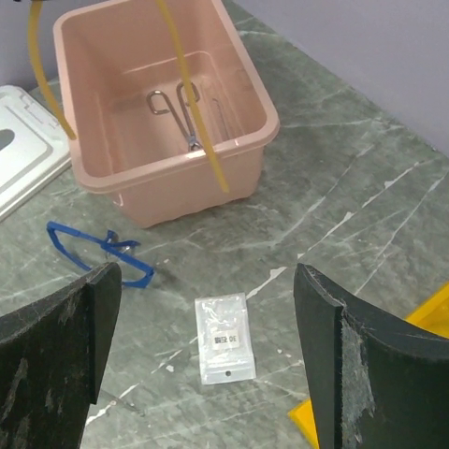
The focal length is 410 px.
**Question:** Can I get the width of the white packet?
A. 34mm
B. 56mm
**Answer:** B.

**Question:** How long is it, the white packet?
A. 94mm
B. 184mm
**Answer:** A.

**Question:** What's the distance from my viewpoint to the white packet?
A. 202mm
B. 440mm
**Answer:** B.

